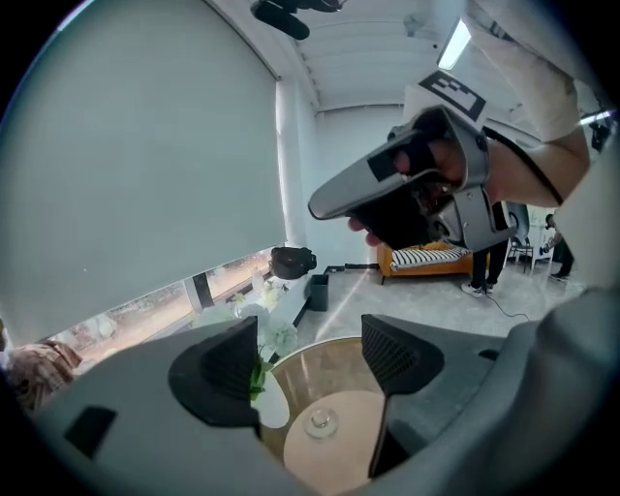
[request] Where along the depth axis is the spot at (x=388, y=286), counting from the camera in m? Digits only.
[reply] 1.63
[request] Check: the spot at (x=337, y=282) nearer than 4 metres to camera? (Y/N)
[reply] Y.
[request] Depth to the spot at (x=255, y=232), please. (in m) Digits only.
[reply] 0.97
[request] How far apart, point to point, are the spot at (x=255, y=232) and the spot at (x=201, y=217) in m? Digits only.
[reply] 0.40
[request] Which lies at a shorter distance from the camera: the spot at (x=201, y=217) or the spot at (x=340, y=256)?
[reply] spot at (x=201, y=217)
[request] the camera and the spot at (x=295, y=259) less than 2 metres apart? (Y/N)
[reply] Y.
